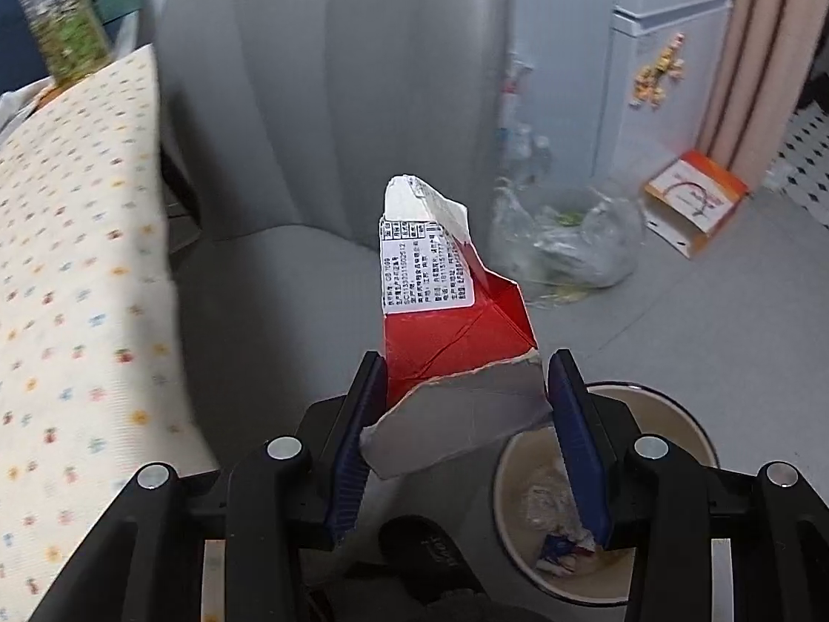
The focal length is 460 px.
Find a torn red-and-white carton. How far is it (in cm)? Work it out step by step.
Pixel: (458, 340)
Edge pixels: (384, 325), (534, 339)
Apparent size = sqrt((534 - 384)^2 + (339 - 325)^2) = 151 px
True size: about 4.5 cm
Distance = focal length * true size / apparent size = 460 * 4.5 / 151 = 13.7 cm
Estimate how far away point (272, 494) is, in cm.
6.2
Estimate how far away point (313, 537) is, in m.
0.062
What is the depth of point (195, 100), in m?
0.481
